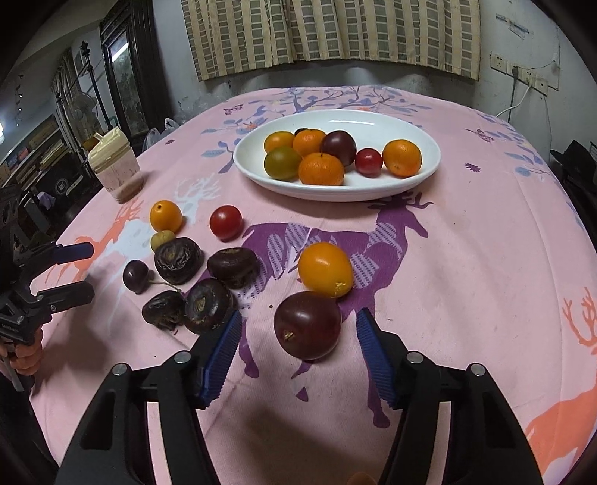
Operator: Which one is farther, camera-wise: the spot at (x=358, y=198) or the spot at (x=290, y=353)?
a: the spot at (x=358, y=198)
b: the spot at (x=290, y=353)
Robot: a
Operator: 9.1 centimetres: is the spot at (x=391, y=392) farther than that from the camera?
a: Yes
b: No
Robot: b
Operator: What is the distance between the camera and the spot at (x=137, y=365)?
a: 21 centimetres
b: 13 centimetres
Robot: b
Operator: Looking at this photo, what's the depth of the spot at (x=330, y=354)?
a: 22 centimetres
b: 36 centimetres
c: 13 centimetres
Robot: c
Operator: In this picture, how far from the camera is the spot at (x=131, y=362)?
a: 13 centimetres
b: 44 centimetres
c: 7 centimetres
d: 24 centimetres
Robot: a
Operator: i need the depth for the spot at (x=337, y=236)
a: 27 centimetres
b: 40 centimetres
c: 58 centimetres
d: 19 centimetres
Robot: d
